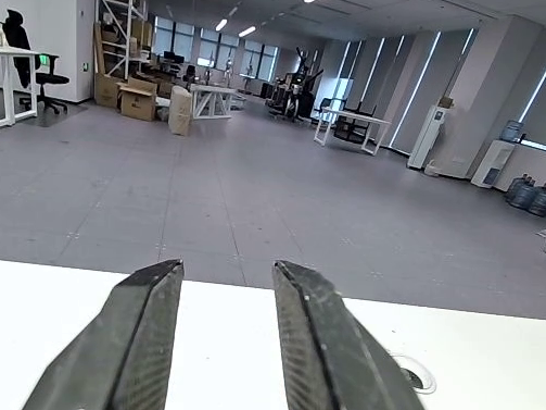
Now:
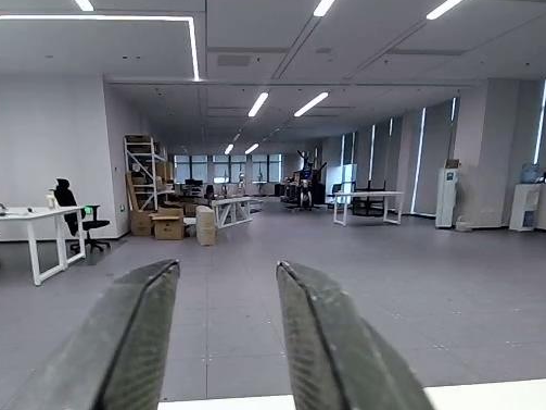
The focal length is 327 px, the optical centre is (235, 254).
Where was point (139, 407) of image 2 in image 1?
on the gripper
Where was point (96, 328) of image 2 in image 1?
on the gripper
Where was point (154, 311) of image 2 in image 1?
on the gripper
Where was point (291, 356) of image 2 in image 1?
on the gripper
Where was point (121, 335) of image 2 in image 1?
on the gripper
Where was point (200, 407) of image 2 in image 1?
hidden
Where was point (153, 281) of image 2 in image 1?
on the gripper
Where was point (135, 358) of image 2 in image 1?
on the gripper
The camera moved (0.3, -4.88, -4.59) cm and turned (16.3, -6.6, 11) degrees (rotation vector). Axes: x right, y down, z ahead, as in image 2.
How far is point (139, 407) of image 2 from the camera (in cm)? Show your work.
In image 1: it moves with the camera, so can't triangulate
Depth ~ 6.8 cm
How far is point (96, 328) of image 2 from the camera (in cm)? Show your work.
In image 1: it moves with the camera, so can't triangulate
Depth ~ 6.6 cm
